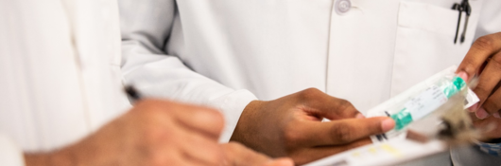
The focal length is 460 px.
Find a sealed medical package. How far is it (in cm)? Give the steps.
Location: (422, 101)
Endpoints: (371, 138), (464, 81)
Apparent size = sqrt((464 - 371)^2 + (138 - 81)^2) = 109 px
True size ≈ 15.0 cm
Depth = focal length * true size / apparent size = 460 * 15.0 / 109 = 63.3 cm
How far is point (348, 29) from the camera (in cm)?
86.2
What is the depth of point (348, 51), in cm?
87.7
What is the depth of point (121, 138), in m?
0.418
